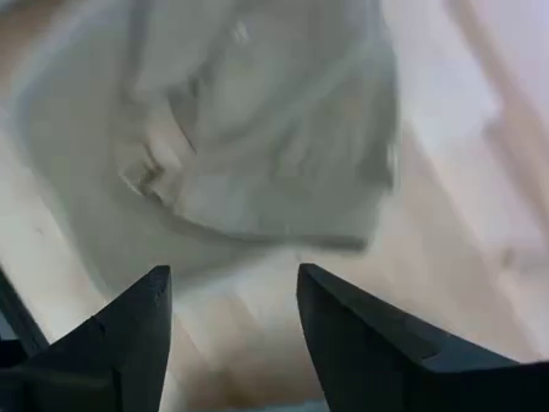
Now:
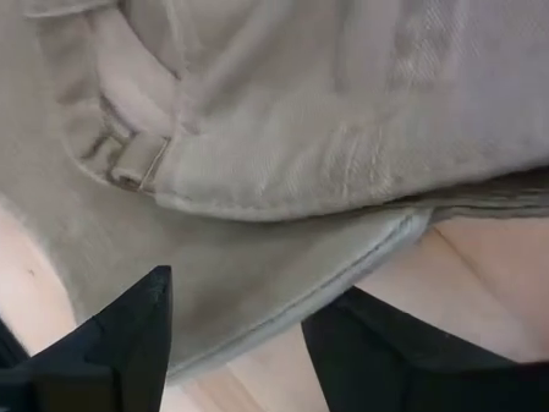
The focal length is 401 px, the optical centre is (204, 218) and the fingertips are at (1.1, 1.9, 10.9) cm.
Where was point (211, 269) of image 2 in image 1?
[194, 252]
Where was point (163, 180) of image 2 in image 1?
[179, 203]
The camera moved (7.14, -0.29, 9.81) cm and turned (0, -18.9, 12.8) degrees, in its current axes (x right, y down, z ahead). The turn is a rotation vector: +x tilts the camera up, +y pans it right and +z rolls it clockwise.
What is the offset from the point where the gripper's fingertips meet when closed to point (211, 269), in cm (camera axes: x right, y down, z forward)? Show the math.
In image 1: (194, 252)
Lens distortion: small
Corrected for the turn = (194, 252) rotated by (0, 18.9, -12.8) degrees = (337, 240)
Shift in x = 337 − 211 = 126 px
Pixels from centre = 337 − 204 = 133 px
Depth = (focal length × move right − pixels from centre × move ahead) ÷ shift = (401 × 7.14 − 133 × 9.81) ÷ 126 = (2863.14 − 1304.73) ÷ 126 = 1558.41 ÷ 126 = 12.4 cm
Right of the camera = (x − centre x) × depth ÷ focal length = (211 − 204) × 12.4 ÷ 401 = 0.2 cm
Down from the camera = (y − centre y) × depth ÷ focal length = (269 − 218) × 12.4 ÷ 401 = 1.6 cm
Offset = (right, down, depth) − fingertips = (0.2, 1.6, 12.4) − (1.1, 1.9, 10.9) = (-0.9, -0.3, 1.5) cm
Between the fingers? maybe
